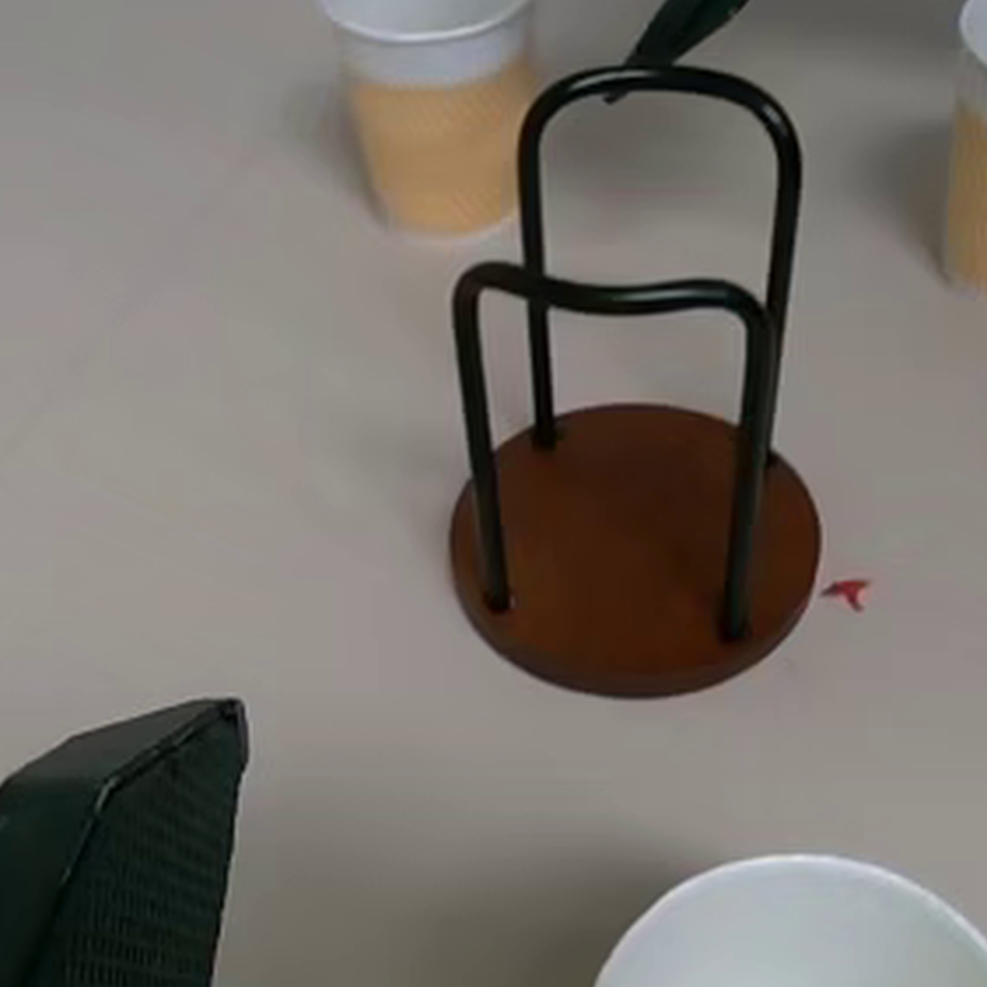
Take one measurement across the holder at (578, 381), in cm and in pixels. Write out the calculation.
True size: about 7.0 cm
Endpoints: (460, 381), (778, 381)
Size in the image = 778 - 460 = 318 px
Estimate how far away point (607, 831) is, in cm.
33.7
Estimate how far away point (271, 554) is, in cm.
39.9
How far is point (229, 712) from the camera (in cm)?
10.3
